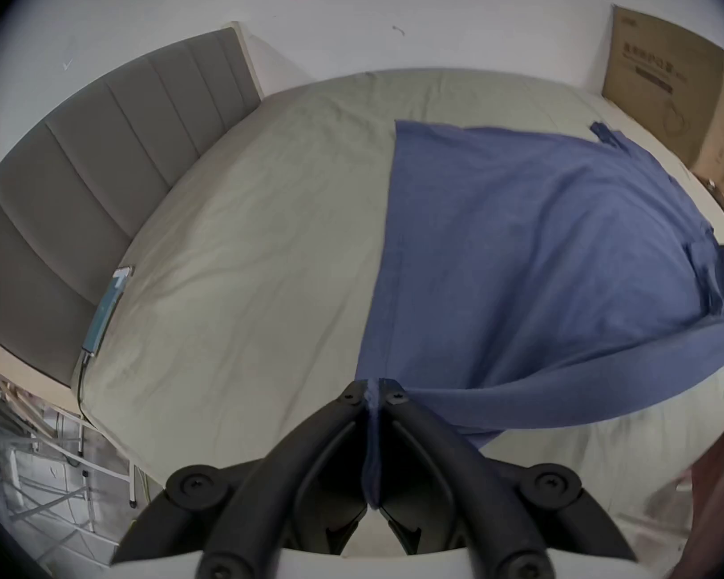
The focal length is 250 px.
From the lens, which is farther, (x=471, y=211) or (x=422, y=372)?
(x=471, y=211)

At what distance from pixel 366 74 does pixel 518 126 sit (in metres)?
0.661

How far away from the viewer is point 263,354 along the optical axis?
0.197m

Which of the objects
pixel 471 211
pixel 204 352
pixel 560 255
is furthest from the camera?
pixel 471 211

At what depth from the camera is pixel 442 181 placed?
0.269 m

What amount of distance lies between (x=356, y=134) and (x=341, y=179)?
0.142 meters

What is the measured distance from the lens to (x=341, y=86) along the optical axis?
610 mm

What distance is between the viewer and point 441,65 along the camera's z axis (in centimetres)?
66.2

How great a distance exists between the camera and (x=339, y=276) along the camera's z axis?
0.224m

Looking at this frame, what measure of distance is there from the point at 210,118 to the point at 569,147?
2.834 feet

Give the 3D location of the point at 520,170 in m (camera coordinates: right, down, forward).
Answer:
(0.200, -0.150, 0.255)

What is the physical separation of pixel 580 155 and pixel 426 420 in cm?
44.7

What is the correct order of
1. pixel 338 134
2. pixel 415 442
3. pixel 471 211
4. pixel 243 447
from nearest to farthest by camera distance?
1. pixel 415 442
2. pixel 243 447
3. pixel 471 211
4. pixel 338 134

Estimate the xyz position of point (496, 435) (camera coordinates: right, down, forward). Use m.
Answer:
(0.087, 0.097, 0.134)

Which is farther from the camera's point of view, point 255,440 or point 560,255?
point 560,255

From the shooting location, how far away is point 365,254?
232 mm

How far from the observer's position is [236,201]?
33.3cm

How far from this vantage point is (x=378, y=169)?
0.305 m

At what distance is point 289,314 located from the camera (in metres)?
0.213

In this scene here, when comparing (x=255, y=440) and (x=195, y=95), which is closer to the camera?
(x=255, y=440)

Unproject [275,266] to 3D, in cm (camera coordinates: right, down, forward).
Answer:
(-8.7, -2.3, 24.5)

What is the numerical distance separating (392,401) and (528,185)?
0.290 metres

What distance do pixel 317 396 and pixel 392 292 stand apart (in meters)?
0.101
